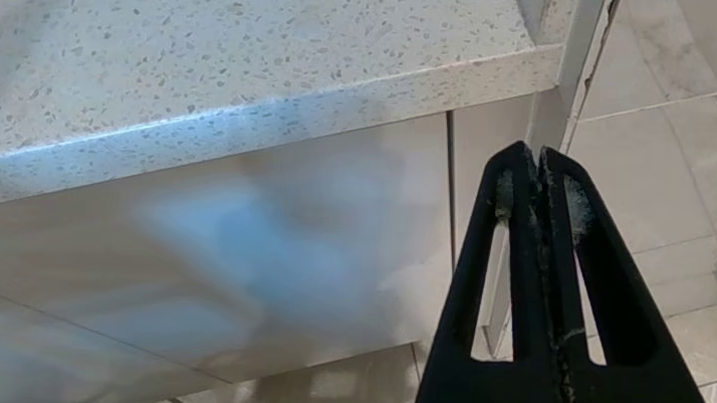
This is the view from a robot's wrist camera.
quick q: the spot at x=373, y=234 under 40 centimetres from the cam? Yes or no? no
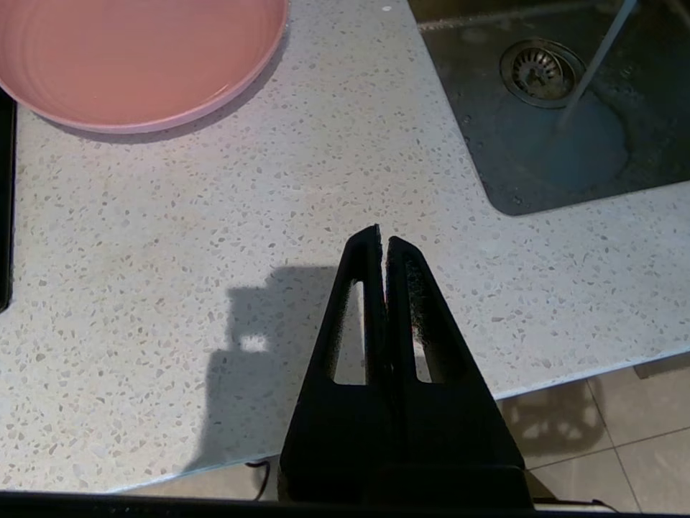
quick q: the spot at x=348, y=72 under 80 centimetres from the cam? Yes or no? yes
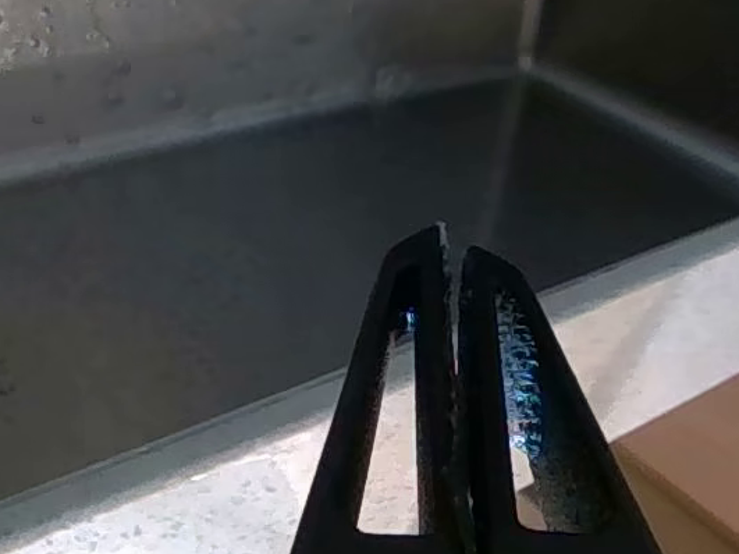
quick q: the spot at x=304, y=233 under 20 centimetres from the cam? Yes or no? no
